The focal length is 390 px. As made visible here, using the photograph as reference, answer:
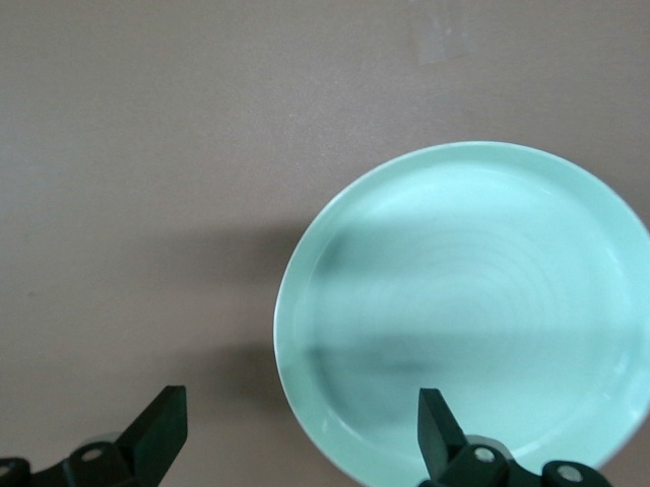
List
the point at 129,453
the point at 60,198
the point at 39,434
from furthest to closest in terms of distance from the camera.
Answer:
1. the point at 39,434
2. the point at 60,198
3. the point at 129,453

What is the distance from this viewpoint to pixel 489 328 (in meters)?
0.198

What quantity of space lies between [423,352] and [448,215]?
0.234 feet

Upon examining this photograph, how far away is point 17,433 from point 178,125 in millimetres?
200

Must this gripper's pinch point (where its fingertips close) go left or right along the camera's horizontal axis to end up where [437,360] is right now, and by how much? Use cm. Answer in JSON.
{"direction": "right", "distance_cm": 6.7}

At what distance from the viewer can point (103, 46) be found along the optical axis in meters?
0.186

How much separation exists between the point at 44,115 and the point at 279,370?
17.3 cm

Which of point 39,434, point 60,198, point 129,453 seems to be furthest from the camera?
point 39,434

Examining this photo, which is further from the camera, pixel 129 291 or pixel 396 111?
pixel 129 291

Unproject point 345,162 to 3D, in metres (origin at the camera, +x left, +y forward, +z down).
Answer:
(-0.008, 0.189, -0.041)

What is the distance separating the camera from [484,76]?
0.179 m

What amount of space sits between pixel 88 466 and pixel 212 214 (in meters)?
0.122

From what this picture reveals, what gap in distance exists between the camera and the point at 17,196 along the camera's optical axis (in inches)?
7.89

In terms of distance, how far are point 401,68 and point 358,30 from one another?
0.026 meters

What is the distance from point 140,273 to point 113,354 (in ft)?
0.163

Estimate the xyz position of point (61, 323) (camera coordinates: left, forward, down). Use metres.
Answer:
(0.145, 0.211, 0.041)

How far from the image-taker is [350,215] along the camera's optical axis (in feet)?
0.626

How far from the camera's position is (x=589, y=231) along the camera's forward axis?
18.4 centimetres

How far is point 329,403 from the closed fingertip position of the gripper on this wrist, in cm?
5.0

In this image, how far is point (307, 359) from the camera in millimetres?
204

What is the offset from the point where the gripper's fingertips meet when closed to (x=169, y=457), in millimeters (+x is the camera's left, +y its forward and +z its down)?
(44, -31, 9)

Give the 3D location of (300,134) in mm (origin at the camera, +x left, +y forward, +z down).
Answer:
(13, 188, -54)

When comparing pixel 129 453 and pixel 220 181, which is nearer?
pixel 129 453

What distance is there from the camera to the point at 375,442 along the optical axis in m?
0.212

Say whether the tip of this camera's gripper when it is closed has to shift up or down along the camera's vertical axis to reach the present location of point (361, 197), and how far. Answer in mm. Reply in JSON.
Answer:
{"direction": "up", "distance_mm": 86}

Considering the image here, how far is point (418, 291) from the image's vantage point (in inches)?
7.75

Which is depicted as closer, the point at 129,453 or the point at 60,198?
the point at 129,453
